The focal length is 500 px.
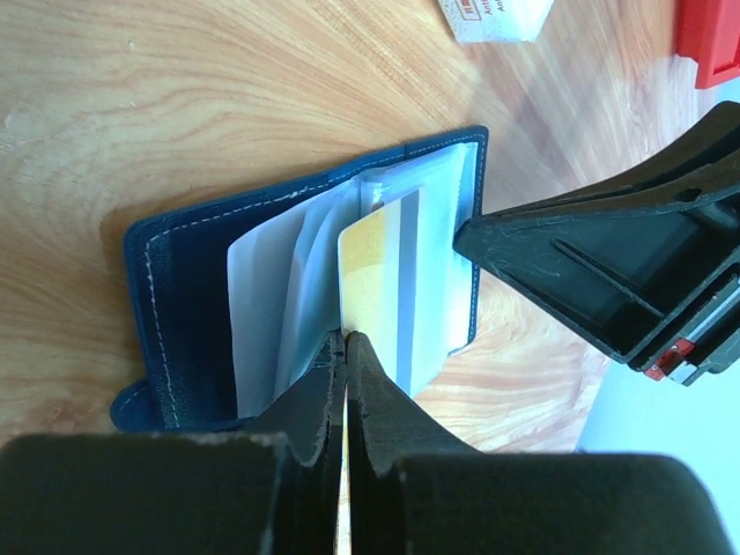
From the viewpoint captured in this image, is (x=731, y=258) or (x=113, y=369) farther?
(x=731, y=258)

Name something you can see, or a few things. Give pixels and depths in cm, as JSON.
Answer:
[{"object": "tan-yellow credit card", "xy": [365, 273], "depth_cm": 15.3}]

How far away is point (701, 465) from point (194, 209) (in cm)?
80.1

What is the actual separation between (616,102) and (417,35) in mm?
255

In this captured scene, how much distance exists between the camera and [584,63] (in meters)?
0.28

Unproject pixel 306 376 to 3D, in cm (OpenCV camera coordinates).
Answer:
(-1.3, 2.1, 10.5)

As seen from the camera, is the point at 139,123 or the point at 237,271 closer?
the point at 139,123

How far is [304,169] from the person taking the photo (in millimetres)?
140

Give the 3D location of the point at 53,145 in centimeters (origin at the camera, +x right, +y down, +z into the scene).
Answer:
(-5.8, -2.4, 8.9)

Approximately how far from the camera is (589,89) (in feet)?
0.99

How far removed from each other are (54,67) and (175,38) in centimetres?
2.5

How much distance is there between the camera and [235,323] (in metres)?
0.13

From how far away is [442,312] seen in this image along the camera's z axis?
0.21m

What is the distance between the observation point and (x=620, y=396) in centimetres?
75.3

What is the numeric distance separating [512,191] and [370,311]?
137mm

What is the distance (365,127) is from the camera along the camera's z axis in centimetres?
15.5

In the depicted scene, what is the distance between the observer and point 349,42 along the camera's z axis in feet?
0.46
